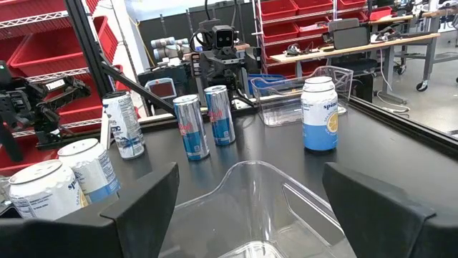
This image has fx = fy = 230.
**When the slim can at [217, 97] is spotted before the silver-topped can at [118, 104] during a straight side-to-side glance across the photo, toward which side, right or left, is the glance moving?**
Left

**With the camera held level facing south, which way from centre lies the silver-topped can at [118, 104], east or west?**
East

